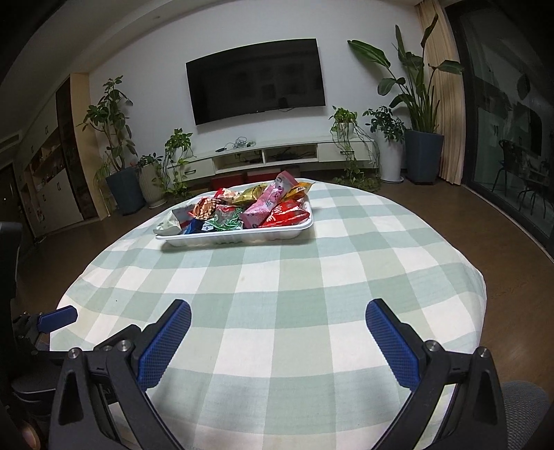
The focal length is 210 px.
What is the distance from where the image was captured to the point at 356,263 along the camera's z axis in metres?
0.259

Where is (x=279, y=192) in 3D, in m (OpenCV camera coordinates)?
(0.003, -0.076, 0.333)

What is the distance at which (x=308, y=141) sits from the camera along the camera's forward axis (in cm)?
170.5

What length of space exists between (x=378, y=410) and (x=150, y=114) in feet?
8.892

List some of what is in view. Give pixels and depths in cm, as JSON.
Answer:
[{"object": "green packet", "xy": [227, 222], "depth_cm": 33.6}, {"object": "red packet", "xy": [287, 215], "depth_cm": 31.2}, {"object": "long pink packet", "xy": [268, 204], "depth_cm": 33.7}]

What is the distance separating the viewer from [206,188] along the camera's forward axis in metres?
2.066

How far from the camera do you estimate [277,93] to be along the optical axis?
5.578 feet

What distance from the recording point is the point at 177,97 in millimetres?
1683

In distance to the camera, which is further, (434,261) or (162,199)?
(162,199)

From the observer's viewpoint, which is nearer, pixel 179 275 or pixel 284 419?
pixel 284 419

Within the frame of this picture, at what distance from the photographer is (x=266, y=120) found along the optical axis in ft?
6.178

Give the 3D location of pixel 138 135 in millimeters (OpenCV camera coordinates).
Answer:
(-1623, -1217, 1860)

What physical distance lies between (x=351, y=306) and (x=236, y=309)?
0.403 ft

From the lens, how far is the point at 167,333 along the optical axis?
0.078m

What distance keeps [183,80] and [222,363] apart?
2.465 meters

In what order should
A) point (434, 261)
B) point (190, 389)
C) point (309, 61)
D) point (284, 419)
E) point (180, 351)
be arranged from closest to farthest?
point (284, 419)
point (190, 389)
point (180, 351)
point (434, 261)
point (309, 61)

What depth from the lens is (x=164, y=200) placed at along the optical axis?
80.77 inches

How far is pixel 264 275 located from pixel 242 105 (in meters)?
2.064
